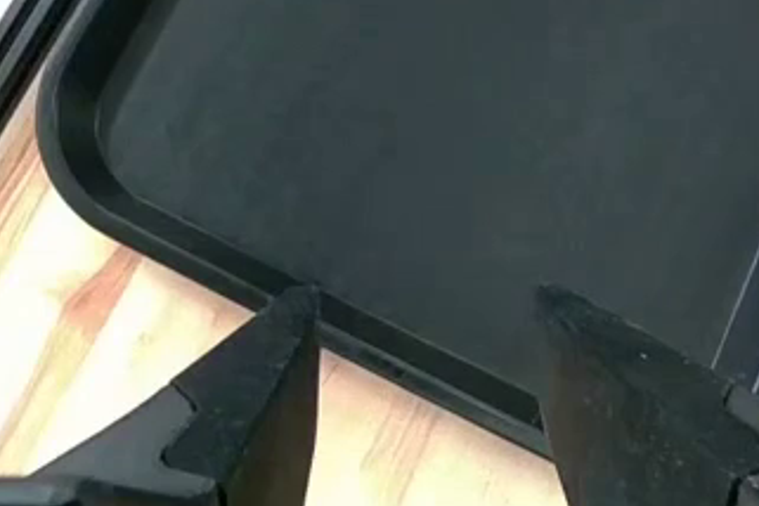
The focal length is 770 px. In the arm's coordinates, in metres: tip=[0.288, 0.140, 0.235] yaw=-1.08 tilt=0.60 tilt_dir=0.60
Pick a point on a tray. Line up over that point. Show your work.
Tray: at (488, 31)
Where the gripper would land: (431, 363)
Gap right in the image: about 0.032 m
Gap up in the image: about 0.159 m
Image right, in the arm's axes = (cos(yaw), sin(yaw)) = (cos(-1.08), sin(-1.08)) = (0.471, -0.882)
Image up, in the arm's axes = (-sin(yaw), cos(yaw)) = (0.882, 0.471)
Move = gap right * image right + gap up * image up = 0.032 * (0.471, -0.882) + 0.159 * (0.882, 0.471) = (0.155, 0.047) m
New position = tip + move = (0.288, 0.140) + (0.155, 0.047) = (0.443, 0.187) m
Length of the move = sqrt(0.155^2 + 0.047^2) = 0.162 m
Already lined up (within 0.02 m)? 0.162 >= 0.02, so no
